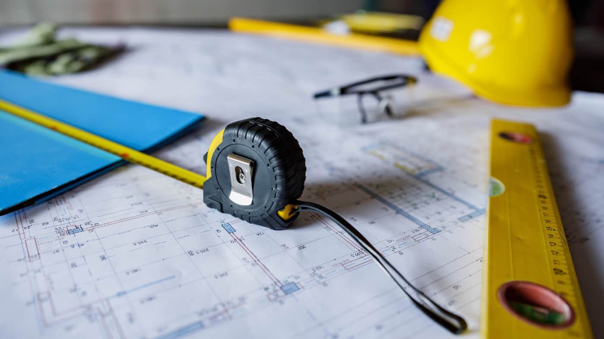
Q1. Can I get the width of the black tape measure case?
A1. Roughly 7.6 cm

